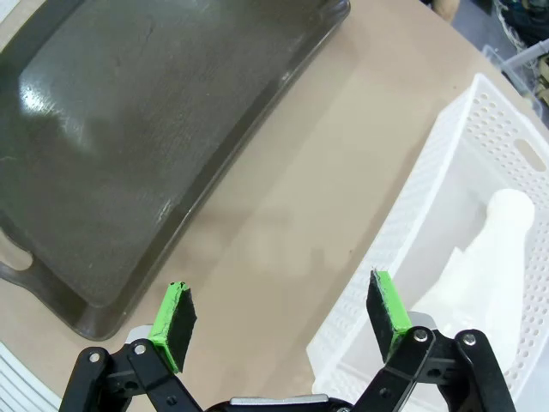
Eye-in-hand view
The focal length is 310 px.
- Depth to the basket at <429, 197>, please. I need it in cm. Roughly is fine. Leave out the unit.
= 19
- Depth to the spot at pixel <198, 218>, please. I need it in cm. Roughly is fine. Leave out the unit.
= 24
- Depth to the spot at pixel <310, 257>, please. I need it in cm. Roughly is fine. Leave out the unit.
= 25
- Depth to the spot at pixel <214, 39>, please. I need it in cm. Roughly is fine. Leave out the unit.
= 25
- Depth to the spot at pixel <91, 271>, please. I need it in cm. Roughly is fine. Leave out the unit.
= 22
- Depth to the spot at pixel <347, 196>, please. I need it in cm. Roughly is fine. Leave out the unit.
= 26
